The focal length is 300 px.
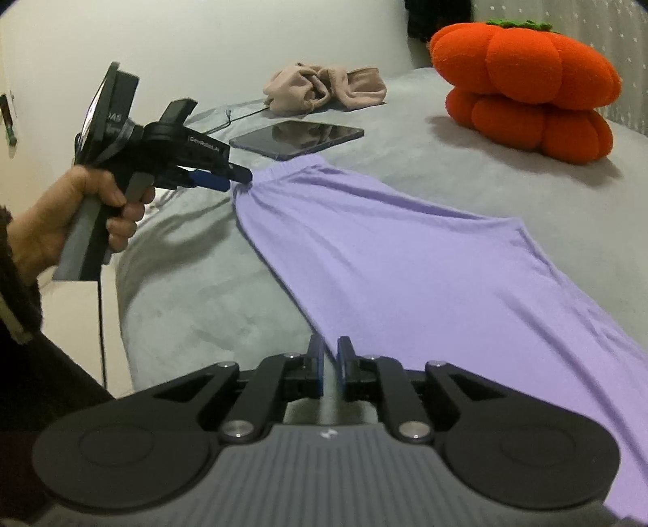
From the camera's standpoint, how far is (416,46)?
207.1 centimetres

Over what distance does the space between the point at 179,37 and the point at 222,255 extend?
5.156ft

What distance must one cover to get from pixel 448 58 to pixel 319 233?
0.386 meters

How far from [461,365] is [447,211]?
0.164 meters

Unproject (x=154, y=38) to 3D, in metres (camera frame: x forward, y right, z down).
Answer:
(0.988, -0.867, -1.160)

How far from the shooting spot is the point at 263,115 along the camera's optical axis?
78.1 cm

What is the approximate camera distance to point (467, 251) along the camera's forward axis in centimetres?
22.5

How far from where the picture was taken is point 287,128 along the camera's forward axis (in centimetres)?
59.0

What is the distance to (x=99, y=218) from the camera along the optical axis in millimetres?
193

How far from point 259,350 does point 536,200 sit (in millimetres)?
337

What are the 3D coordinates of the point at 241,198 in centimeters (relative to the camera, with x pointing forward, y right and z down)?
(33.5, -9.9, -8.3)

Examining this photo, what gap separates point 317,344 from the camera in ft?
0.417

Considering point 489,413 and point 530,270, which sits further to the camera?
point 530,270

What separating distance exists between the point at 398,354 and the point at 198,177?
0.267 meters

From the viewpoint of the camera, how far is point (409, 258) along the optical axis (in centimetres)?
22.9

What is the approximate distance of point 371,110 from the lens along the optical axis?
26.41 inches

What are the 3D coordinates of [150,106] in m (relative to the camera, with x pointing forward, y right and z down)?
(1.182, -0.896, -0.832)

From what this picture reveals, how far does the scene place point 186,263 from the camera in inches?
10.62

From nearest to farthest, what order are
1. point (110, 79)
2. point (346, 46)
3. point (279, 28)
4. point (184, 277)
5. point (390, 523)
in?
point (390, 523) → point (110, 79) → point (184, 277) → point (279, 28) → point (346, 46)

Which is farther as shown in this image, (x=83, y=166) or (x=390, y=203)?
(x=390, y=203)

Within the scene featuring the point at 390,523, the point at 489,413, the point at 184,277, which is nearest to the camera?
the point at 390,523

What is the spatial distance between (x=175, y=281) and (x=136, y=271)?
0.225ft

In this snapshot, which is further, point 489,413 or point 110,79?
point 110,79
